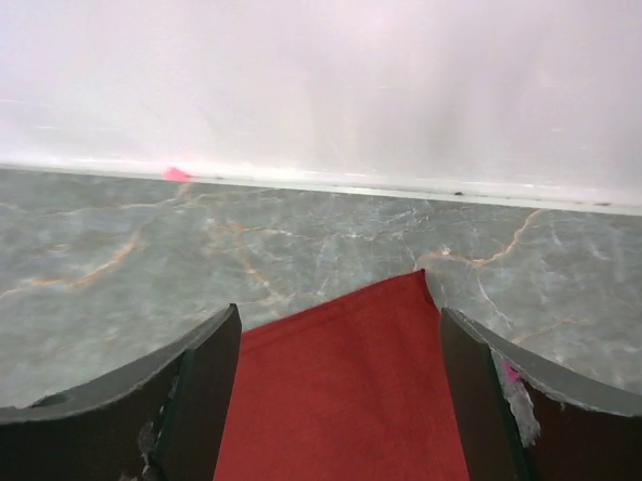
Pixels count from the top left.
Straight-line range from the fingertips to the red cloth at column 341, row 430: 16.9 cm.
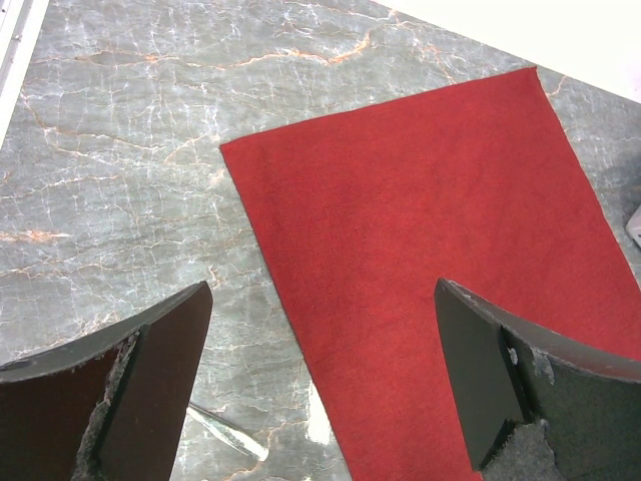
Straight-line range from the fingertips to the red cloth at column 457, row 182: 39.9 cm.
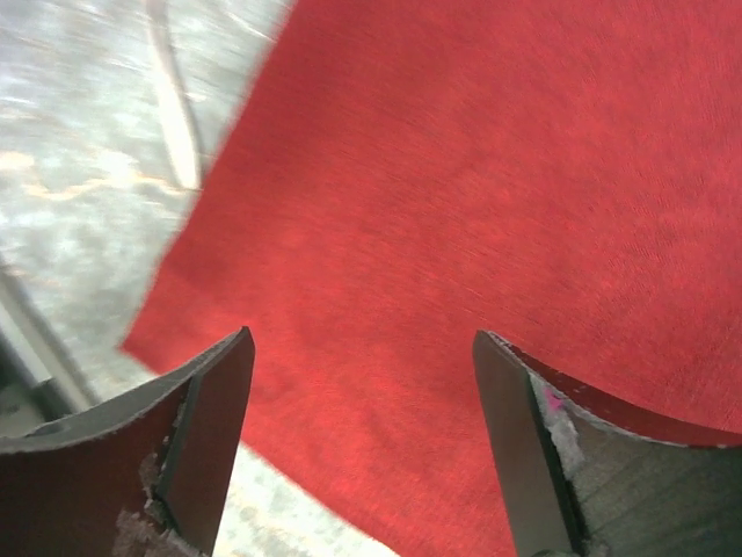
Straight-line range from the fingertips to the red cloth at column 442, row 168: 13.4 cm.
